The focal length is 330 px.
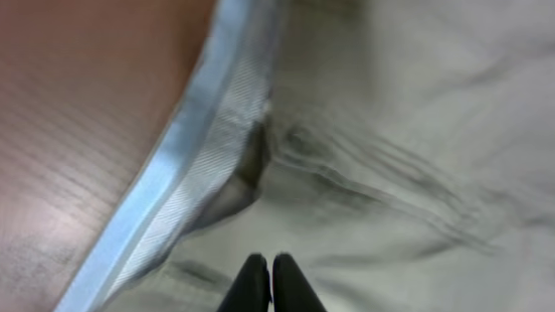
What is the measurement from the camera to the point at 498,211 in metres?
0.266

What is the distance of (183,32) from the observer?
0.171 metres

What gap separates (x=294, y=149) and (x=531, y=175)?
0.213 metres

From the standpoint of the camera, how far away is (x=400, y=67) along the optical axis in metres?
0.217

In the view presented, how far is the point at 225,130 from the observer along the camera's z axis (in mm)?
186

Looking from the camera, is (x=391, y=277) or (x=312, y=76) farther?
(x=391, y=277)

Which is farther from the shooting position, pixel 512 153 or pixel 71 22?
pixel 512 153

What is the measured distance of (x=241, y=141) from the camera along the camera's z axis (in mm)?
190

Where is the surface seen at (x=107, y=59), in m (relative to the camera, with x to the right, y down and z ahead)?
(-0.086, -0.048, 0.162)

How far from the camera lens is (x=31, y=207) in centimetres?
16.1

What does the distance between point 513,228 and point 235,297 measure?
0.965 feet

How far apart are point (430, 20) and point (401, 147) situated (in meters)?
0.087

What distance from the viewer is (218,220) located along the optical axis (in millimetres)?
193

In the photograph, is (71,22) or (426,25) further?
(426,25)

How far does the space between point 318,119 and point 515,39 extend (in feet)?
0.558

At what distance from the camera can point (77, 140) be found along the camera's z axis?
163mm

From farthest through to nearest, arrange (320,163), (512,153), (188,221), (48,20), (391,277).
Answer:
(512,153)
(391,277)
(320,163)
(188,221)
(48,20)

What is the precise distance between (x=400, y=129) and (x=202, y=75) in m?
0.136

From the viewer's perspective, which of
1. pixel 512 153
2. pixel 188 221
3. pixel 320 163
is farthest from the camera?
pixel 512 153

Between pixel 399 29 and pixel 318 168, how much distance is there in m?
0.105

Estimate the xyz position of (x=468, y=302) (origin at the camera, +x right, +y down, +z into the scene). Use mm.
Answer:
(157, 121, 270)

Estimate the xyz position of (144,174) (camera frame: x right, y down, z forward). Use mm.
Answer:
(-73, 10, 176)

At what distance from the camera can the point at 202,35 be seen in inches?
6.87
